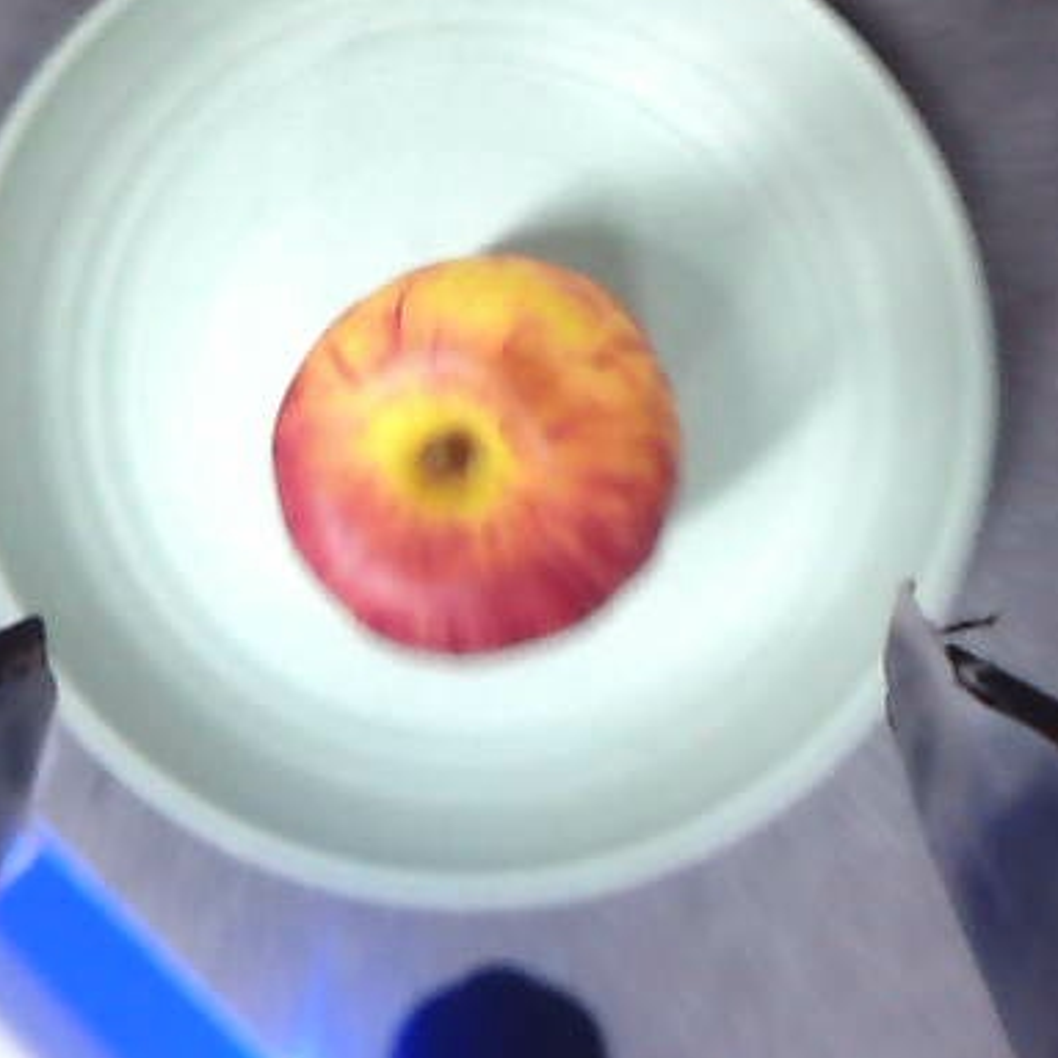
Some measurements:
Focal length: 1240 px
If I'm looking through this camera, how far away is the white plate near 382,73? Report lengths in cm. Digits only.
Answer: 24.7
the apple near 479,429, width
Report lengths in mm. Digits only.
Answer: 67
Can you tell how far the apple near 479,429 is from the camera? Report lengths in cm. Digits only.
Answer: 19.5
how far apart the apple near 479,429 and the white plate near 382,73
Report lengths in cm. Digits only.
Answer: 8.9
